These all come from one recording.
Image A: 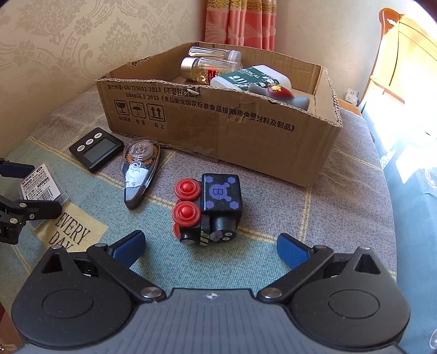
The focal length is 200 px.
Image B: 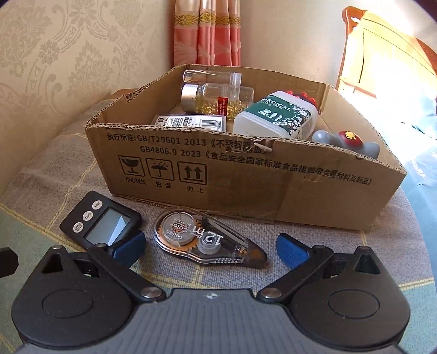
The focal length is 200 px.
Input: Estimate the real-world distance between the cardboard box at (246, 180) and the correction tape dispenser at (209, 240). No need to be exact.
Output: 2 inches
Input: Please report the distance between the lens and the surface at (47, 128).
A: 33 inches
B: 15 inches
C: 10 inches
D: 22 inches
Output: C
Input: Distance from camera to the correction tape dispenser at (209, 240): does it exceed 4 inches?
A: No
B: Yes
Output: B
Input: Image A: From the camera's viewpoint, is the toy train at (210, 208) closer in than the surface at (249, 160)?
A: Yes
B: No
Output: A
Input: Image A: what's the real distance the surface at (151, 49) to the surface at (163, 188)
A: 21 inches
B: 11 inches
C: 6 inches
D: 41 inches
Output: A
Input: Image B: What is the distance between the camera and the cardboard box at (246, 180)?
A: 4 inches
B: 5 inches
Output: B
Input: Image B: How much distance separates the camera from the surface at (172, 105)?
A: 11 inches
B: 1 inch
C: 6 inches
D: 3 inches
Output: A
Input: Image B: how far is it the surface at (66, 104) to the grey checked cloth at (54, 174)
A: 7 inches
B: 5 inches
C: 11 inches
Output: A
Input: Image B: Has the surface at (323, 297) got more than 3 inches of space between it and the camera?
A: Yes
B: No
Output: B
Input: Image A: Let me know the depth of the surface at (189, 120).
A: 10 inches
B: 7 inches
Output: B
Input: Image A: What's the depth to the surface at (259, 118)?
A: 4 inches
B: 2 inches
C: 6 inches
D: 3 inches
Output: C
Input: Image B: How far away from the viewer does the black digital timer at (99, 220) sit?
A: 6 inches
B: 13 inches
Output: A
